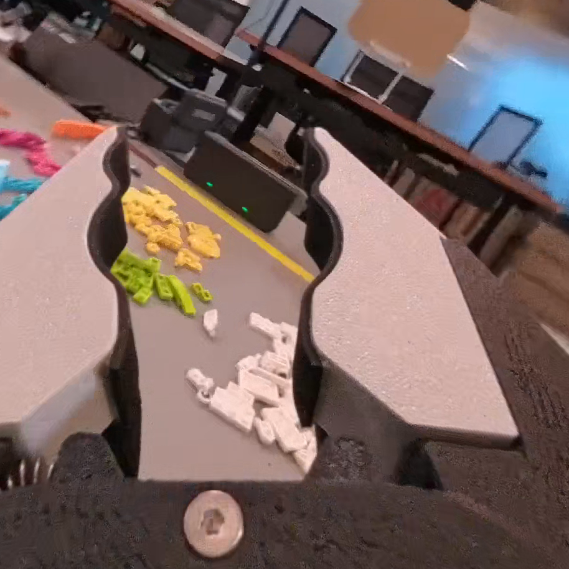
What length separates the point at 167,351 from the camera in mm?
293

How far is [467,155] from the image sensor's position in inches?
61.73

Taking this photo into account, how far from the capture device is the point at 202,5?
8.171ft

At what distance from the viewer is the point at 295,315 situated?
16.76 inches

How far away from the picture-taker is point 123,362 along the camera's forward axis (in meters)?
0.074

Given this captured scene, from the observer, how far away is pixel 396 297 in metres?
0.086

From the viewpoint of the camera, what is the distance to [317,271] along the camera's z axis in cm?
54.5

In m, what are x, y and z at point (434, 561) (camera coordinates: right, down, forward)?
(0.013, 0.025, 0.056)

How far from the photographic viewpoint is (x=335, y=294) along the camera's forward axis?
0.280 ft

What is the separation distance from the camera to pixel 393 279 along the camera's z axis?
0.291 ft
